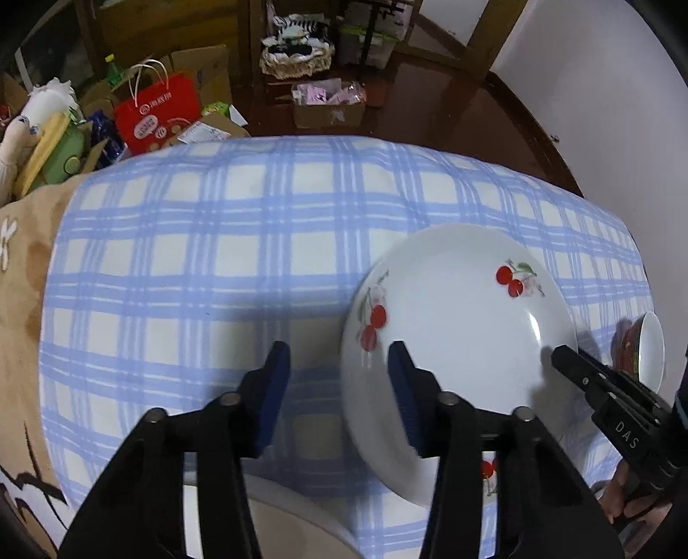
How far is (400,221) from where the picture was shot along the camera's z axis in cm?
17.6

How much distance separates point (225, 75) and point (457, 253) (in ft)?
3.07

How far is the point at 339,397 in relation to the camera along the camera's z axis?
13.9cm

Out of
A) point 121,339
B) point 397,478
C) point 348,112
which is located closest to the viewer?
point 397,478

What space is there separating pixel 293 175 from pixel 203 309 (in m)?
0.11

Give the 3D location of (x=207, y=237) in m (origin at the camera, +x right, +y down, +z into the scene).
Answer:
(-0.089, -0.028, 0.160)

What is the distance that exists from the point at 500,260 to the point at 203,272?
0.695 feet

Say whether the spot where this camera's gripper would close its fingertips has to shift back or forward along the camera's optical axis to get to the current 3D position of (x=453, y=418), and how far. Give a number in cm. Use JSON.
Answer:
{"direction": "back", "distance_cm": 6.5}

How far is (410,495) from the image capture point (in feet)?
0.32

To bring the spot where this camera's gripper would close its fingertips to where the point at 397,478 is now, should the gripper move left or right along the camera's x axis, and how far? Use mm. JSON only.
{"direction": "right", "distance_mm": 29}

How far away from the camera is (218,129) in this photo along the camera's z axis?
0.52 meters

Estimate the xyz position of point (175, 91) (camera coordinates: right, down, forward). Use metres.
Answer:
(-0.424, -0.484, 0.449)

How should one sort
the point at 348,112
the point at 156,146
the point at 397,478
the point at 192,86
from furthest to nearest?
the point at 348,112
the point at 156,146
the point at 192,86
the point at 397,478

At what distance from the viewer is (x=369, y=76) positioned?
96.4 centimetres

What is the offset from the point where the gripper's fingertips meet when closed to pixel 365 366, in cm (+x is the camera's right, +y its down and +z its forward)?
(1.3, 1.2, 0.7)

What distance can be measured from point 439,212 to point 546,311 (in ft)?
0.39

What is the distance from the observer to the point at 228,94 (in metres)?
0.71

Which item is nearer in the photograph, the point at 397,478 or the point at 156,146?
the point at 397,478

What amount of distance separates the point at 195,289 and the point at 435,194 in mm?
185

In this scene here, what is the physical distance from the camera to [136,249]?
14.7 cm

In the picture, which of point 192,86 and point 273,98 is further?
point 273,98

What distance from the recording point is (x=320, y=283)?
0.523 feet

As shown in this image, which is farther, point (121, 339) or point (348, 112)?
point (348, 112)

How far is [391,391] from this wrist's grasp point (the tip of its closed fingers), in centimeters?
4.6

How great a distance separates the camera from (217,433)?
0.06m

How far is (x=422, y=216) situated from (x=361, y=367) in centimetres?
11.4

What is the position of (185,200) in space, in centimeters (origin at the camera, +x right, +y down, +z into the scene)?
(-11.4, -5.9, 16.5)
